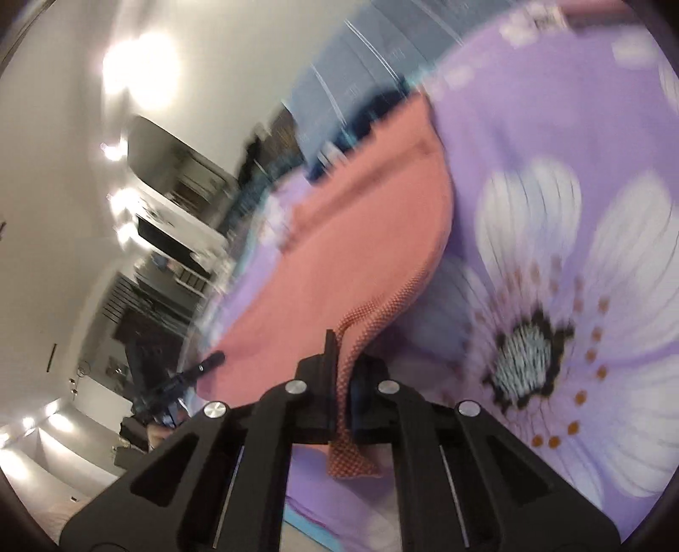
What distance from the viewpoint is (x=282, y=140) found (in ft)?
4.578

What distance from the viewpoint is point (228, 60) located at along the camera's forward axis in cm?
116.9

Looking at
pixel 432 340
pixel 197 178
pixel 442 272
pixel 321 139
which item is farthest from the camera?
pixel 197 178

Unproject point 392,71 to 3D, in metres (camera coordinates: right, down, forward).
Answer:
(0.209, -0.788, 0.809)

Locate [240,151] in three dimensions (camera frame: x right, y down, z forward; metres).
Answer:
(-0.791, -0.930, 1.813)

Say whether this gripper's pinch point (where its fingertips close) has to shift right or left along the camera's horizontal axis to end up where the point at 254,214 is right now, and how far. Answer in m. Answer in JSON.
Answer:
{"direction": "left", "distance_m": 0.421}

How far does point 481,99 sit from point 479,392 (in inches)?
12.12

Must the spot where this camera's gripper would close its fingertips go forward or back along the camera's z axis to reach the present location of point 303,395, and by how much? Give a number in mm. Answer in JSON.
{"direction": "back", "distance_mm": 49}

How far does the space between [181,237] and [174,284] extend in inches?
51.54

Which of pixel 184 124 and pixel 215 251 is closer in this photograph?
pixel 184 124

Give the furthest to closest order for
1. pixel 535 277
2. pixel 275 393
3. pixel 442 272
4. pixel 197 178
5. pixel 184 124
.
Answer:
1. pixel 197 178
2. pixel 184 124
3. pixel 442 272
4. pixel 535 277
5. pixel 275 393

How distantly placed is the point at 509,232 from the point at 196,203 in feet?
14.916

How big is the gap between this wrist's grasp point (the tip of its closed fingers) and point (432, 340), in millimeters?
70

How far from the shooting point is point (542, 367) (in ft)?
0.311

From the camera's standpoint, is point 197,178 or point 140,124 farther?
point 197,178

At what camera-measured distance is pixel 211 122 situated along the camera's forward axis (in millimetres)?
1622

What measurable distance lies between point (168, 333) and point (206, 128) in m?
4.315

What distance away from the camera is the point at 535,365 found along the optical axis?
0.099 metres

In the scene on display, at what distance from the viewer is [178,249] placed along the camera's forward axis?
139.95 inches

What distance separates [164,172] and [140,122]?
1062 mm

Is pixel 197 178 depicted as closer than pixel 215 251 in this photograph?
No

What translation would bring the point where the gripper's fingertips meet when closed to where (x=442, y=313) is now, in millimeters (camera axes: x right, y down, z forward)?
(69, -7, 37)

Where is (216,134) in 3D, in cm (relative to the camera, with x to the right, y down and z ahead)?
(-99.0, -107.6, 171.3)

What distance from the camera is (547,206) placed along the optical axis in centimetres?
12.5

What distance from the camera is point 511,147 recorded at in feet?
0.542

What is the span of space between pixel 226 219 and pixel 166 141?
1.807 meters

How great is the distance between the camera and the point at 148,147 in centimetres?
271.0
